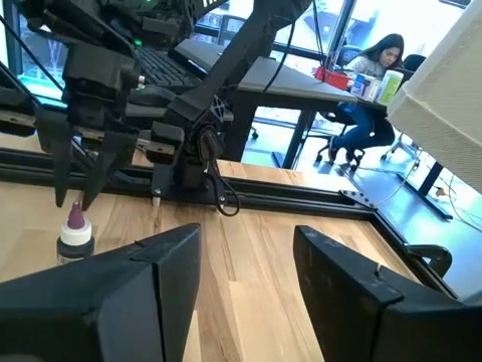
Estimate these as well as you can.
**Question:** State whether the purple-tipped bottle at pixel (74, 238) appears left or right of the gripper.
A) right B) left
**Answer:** B

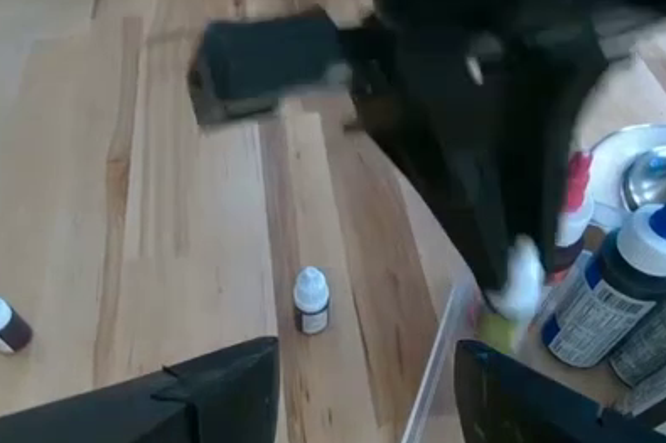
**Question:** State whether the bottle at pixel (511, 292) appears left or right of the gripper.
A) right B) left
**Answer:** A

